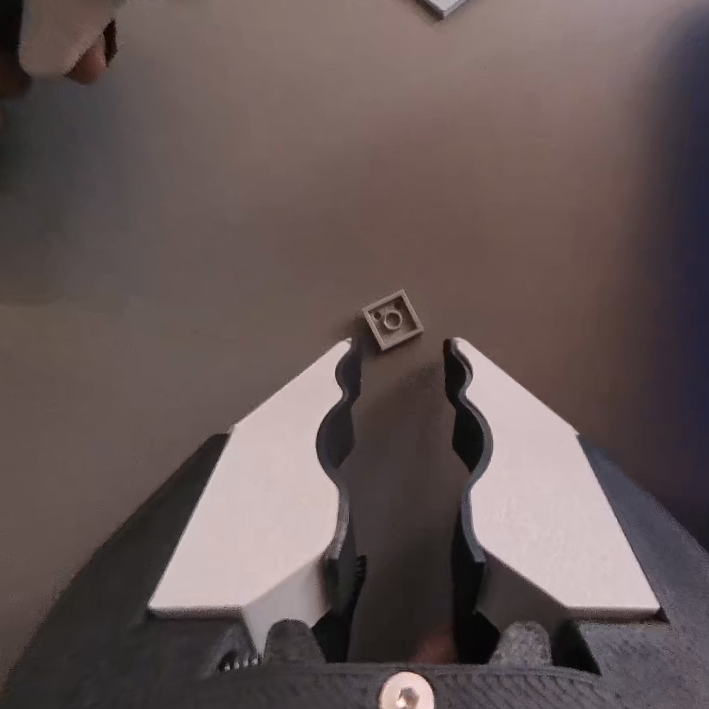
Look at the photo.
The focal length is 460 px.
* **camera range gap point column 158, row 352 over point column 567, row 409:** 2.9 cm
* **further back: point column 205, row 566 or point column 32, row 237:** point column 32, row 237
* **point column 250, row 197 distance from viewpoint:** 18.7 cm
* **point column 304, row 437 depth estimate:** 9.4 cm
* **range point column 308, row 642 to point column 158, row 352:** 13.7 cm
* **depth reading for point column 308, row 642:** 5.7 cm
